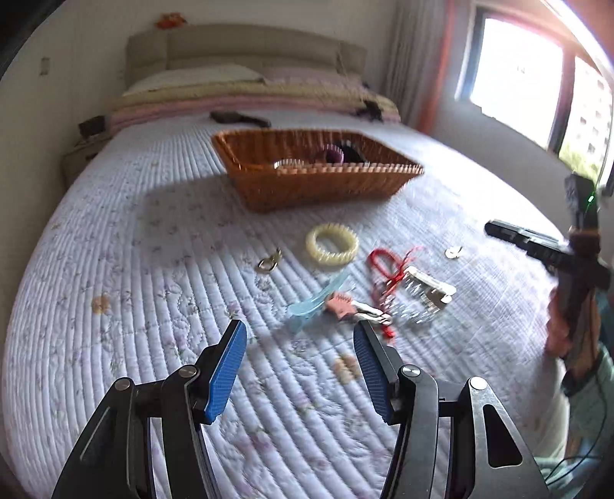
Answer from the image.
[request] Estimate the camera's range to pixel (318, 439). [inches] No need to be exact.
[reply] 4
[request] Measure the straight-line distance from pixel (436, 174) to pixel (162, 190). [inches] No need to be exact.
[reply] 25
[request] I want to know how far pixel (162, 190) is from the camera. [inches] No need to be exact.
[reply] 11
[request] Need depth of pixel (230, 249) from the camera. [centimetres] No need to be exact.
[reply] 22
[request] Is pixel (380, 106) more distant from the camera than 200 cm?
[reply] No.
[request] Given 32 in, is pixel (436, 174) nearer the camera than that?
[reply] Yes.
